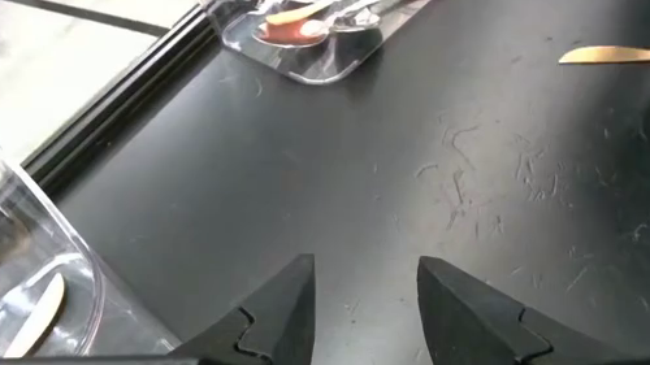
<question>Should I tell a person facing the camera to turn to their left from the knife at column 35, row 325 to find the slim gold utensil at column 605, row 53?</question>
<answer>yes</answer>
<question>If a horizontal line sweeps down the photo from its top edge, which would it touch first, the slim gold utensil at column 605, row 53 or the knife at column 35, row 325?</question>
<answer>the slim gold utensil</answer>
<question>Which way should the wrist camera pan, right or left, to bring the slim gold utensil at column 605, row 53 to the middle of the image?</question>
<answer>right</answer>
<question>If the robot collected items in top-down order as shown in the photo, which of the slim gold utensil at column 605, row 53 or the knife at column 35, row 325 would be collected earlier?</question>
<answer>the slim gold utensil</answer>
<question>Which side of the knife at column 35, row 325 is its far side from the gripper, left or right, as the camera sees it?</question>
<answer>left</answer>
